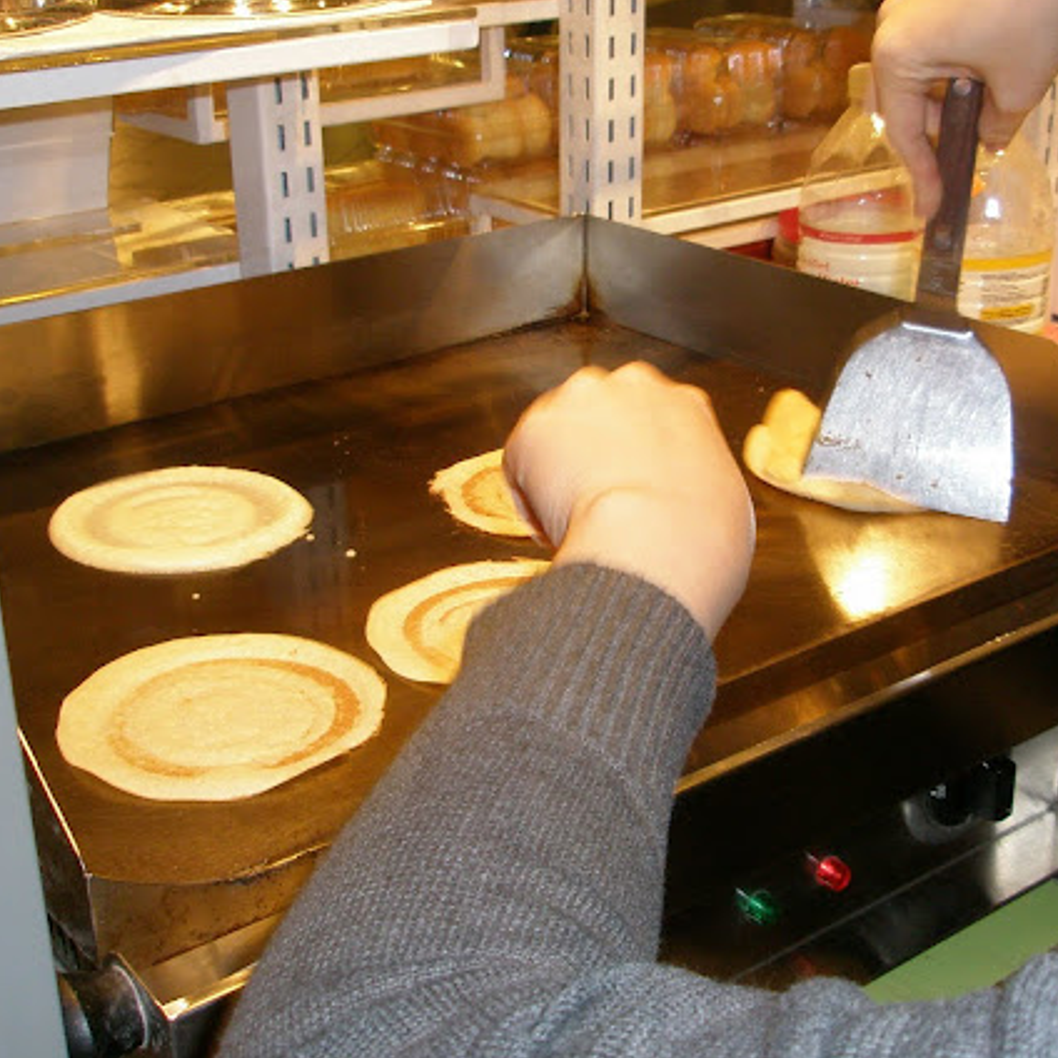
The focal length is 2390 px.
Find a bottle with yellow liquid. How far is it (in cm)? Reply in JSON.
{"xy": [1009, 240], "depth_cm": 164.6}
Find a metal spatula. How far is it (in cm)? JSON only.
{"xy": [929, 370], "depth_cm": 119.8}
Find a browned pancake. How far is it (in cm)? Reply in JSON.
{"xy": [218, 714], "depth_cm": 107.0}
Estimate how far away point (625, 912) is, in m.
0.823
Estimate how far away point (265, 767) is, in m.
1.030
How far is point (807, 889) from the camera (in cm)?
104.0
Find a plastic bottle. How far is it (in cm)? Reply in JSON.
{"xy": [859, 203], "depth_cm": 162.9}
